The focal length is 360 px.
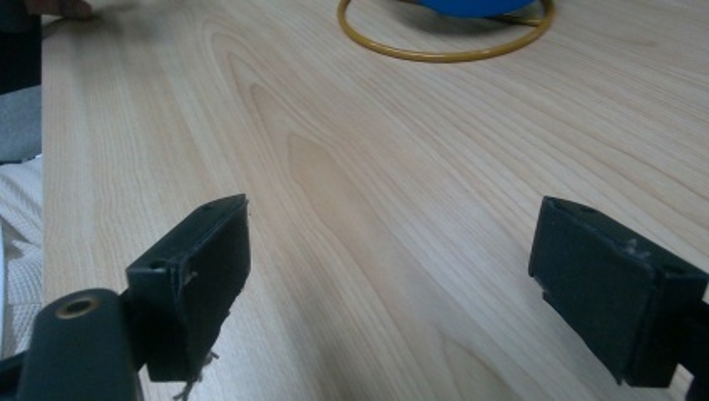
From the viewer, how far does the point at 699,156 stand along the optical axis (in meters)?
0.167

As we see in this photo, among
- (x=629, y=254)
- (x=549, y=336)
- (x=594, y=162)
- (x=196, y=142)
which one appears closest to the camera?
(x=629, y=254)

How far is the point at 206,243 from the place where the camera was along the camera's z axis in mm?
72

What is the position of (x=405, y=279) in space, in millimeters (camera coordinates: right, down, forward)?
(20, 31, 140)

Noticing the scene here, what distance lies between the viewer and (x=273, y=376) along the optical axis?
121 millimetres

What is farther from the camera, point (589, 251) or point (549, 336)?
point (549, 336)

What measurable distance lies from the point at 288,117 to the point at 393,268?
0.112m

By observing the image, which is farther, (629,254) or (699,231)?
(699,231)

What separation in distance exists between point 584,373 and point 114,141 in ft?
0.809

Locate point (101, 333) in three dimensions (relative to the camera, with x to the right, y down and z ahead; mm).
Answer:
(-38, 20, 54)

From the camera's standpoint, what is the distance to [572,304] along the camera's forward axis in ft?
0.266

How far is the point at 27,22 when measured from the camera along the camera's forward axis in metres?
0.299

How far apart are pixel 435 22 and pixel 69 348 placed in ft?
0.926

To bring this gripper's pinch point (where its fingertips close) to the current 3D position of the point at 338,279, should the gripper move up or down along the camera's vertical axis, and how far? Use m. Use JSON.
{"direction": "down", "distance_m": 0.025}

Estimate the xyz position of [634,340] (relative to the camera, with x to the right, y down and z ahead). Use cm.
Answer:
(5.1, 2.6, 6.6)

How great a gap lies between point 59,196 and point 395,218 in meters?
0.169

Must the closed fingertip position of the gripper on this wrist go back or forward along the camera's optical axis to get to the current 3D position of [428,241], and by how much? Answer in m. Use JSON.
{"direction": "forward", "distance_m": 0.037}

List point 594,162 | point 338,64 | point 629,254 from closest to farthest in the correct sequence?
1. point 629,254
2. point 594,162
3. point 338,64

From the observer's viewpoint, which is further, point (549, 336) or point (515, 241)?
point (515, 241)

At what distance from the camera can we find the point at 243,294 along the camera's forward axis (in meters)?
0.141

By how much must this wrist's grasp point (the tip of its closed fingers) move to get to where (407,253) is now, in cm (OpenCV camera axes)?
(1.3, 1.5, 3.5)

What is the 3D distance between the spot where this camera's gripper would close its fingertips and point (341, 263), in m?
0.041

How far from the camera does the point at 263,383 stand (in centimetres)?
12.0

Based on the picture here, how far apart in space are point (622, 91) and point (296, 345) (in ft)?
0.709

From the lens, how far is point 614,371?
70 mm

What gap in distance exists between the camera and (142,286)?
0.062 m

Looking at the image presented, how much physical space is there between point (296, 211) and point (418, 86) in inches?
4.39
